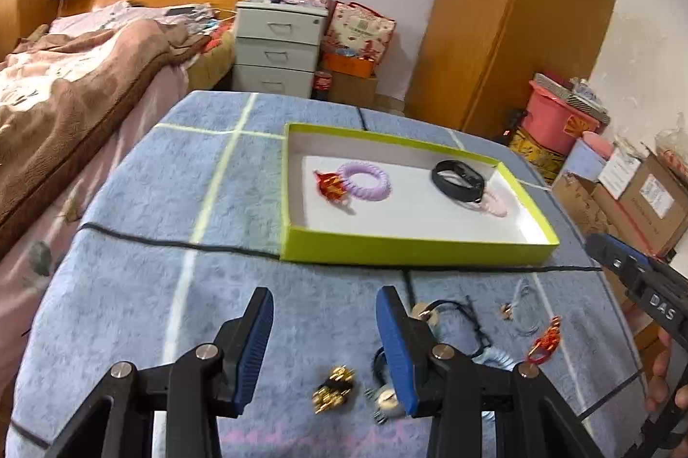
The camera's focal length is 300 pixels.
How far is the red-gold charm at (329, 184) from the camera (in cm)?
26.2
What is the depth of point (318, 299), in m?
0.19
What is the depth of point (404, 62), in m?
1.61
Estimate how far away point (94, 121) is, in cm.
42.0
